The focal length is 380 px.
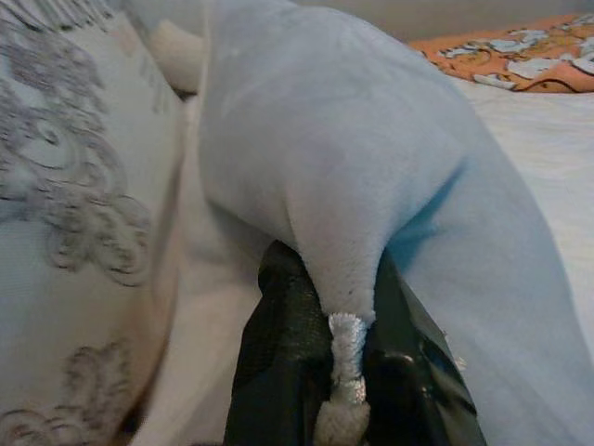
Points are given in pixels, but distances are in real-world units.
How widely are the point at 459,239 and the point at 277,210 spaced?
6.1 cm

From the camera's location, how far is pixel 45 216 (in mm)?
163

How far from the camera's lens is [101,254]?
0.583 feet

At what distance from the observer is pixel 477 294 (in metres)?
0.10

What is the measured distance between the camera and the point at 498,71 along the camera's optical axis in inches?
37.77

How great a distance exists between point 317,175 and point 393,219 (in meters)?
0.02

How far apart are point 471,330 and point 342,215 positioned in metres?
0.05

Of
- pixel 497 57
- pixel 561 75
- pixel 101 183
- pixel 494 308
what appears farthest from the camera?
pixel 497 57

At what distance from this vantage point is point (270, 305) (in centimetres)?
6.6

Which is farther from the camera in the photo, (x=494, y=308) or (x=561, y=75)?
(x=561, y=75)

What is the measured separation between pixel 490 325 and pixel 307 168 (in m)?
0.06

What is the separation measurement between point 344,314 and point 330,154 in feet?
0.11

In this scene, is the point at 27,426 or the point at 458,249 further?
the point at 27,426

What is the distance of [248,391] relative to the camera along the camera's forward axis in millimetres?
58

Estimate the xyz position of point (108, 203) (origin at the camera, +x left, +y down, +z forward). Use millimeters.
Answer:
(99, -10, 195)

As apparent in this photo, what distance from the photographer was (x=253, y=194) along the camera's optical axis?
93 millimetres

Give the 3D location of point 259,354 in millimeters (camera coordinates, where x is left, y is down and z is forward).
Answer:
(7, 21, 61)

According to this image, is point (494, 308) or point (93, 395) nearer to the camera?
point (494, 308)

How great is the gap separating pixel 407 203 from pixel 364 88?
0.06 metres

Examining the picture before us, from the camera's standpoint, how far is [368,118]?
0.324 ft

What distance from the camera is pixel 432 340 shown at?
2.42 inches

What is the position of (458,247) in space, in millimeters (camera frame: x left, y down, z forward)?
(-46, 7, 111)

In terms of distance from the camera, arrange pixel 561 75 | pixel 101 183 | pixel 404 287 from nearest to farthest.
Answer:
pixel 404 287, pixel 101 183, pixel 561 75
